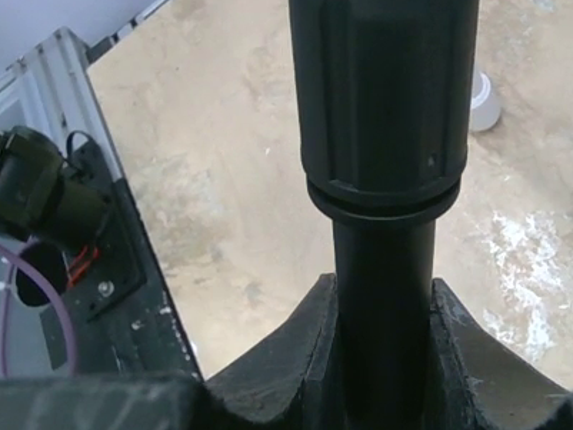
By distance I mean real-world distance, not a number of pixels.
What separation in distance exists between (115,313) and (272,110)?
9.29 inches

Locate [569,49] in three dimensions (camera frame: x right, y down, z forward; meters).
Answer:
(0.227, -0.133, 0.463)

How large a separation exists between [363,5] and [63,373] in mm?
600

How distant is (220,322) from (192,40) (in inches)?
13.07

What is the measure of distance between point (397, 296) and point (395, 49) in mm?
44

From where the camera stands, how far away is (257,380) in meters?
0.09

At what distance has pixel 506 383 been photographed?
0.08 m

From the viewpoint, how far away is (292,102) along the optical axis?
597 mm

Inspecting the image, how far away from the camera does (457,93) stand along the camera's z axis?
0.256 feet

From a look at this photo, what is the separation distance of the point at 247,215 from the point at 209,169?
75 millimetres

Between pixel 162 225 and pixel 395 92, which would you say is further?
pixel 162 225

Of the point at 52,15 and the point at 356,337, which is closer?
the point at 356,337

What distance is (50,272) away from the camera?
64.9 centimetres

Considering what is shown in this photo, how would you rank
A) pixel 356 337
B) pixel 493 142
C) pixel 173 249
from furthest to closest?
1. pixel 173 249
2. pixel 493 142
3. pixel 356 337

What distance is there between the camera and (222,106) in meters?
0.65

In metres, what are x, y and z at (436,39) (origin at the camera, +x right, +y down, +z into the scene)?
(0.018, -0.021, 0.071)

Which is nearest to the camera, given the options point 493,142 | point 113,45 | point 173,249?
point 493,142

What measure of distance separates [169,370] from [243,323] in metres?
0.08

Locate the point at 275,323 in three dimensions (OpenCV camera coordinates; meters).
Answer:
(-0.007, 0.087, 0.518)

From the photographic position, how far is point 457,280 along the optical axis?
0.45 m

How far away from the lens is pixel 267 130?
59.9 cm

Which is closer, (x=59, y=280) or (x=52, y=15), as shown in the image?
(x=59, y=280)

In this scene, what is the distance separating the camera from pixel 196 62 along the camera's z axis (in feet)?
2.27
